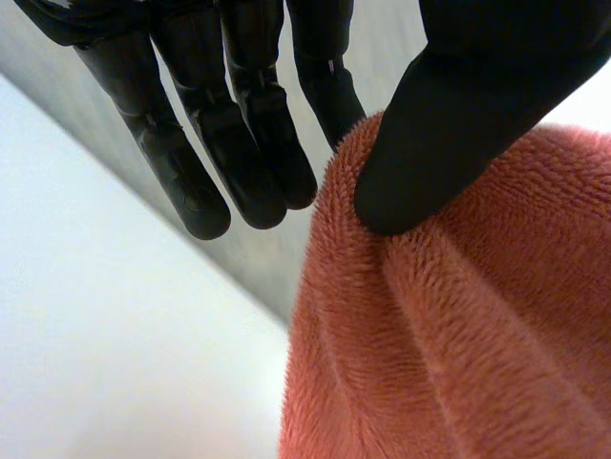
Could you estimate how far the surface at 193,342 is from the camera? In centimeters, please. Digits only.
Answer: 54.5
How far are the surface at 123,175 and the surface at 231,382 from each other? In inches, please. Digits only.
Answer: 13.3
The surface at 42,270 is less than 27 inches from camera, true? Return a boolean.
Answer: true
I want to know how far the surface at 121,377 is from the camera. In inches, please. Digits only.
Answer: 18.6
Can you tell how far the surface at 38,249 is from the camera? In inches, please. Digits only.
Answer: 17.8
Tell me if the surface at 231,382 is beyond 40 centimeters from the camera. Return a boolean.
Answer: true
